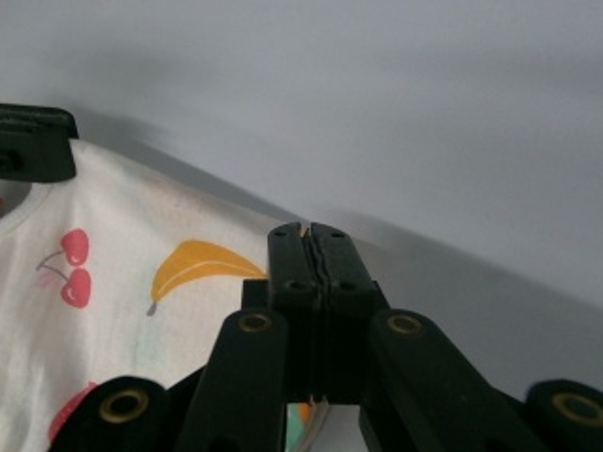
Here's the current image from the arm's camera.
sensor-to-spot at pixel (517, 183) distance: 11.3 cm.
3D dist the spot at pixel (400, 115) to the spot at pixel (517, 183): 4.2 cm.
measured depth of the spot at pixel (468, 277): 10.9 cm.
closer to viewer the spot at pixel (387, 27) vs the spot at pixel (549, 317): The spot at pixel (549, 317).
the spot at pixel (400, 115) or the spot at pixel (104, 194) farther away: The spot at pixel (104, 194).
Distance (the spot at pixel (549, 317), the spot at pixel (334, 268)): 5.5 cm.
estimated depth of the spot at pixel (334, 268): 8.0 cm.
Distance (the spot at pixel (468, 277), the spot at pixel (104, 194)): 13.8 cm.
